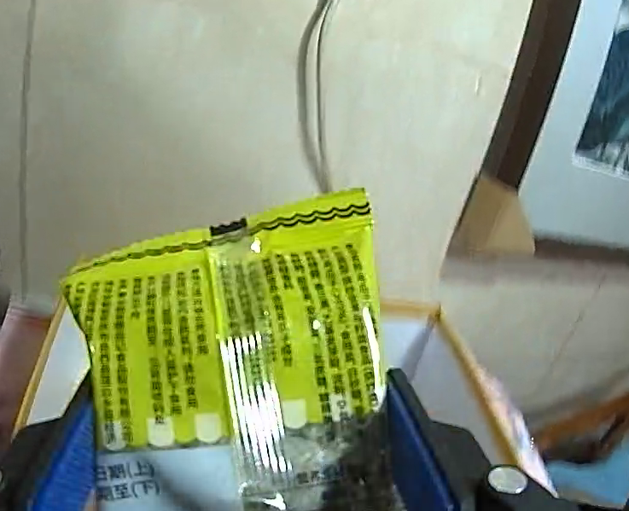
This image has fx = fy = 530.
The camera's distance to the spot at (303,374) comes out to 11.1 cm.
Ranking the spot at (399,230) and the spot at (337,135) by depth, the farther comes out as the spot at (399,230).
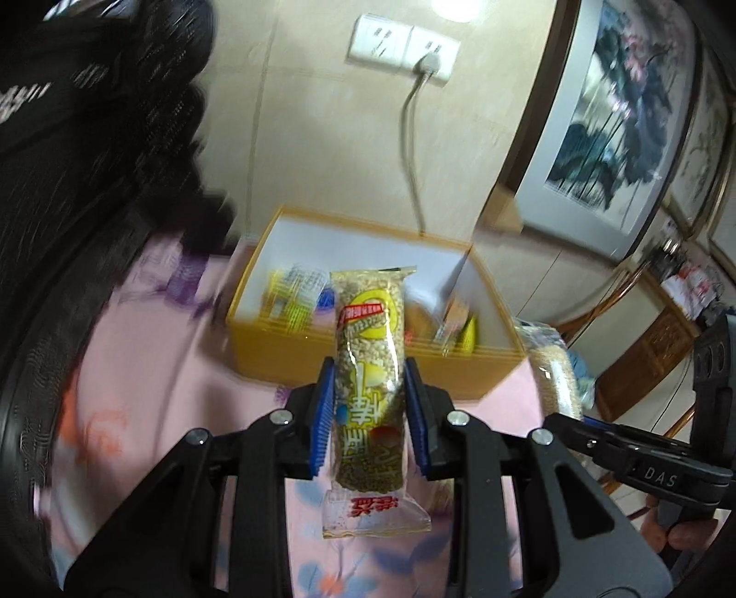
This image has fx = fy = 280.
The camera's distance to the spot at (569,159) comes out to 45.0 cm.
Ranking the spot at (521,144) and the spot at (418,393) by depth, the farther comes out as the spot at (521,144).
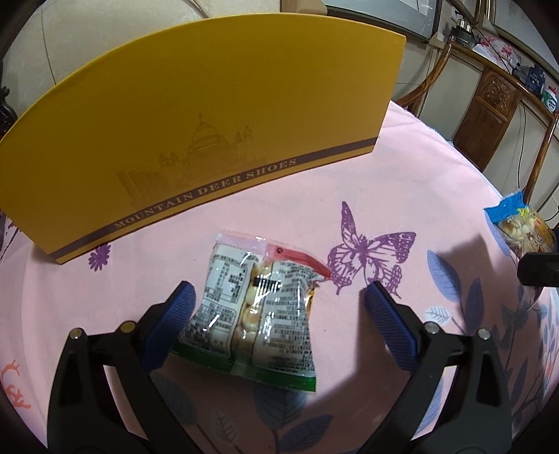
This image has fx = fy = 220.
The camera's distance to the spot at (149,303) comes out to 10.9 cm.
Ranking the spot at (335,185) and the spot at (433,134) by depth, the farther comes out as the spot at (433,134).
